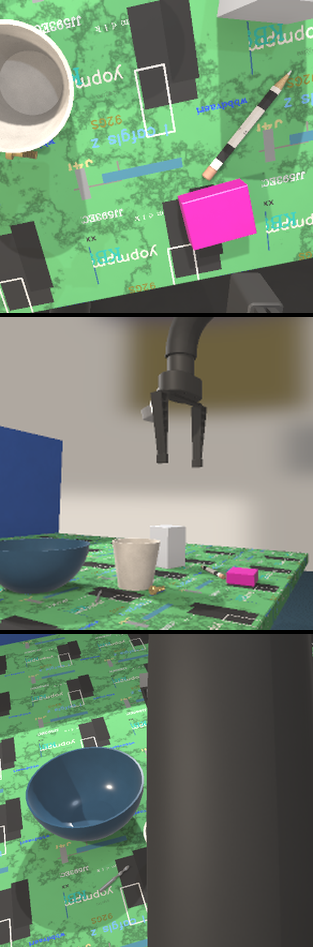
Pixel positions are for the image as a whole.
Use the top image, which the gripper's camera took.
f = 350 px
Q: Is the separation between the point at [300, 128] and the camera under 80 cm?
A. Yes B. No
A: A
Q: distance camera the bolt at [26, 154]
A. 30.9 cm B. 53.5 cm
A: A
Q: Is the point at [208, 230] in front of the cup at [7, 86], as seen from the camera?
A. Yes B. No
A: B
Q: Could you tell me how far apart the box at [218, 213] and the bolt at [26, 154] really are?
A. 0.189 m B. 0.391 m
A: A
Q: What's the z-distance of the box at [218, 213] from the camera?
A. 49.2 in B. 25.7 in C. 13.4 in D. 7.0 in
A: C
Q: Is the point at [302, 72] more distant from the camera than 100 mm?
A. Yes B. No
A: A
